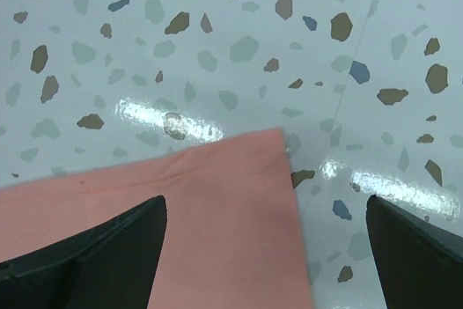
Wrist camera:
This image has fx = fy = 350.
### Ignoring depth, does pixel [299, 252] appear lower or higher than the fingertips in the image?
lower

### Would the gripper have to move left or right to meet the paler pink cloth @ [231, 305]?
left

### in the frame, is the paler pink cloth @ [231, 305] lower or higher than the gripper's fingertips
lower

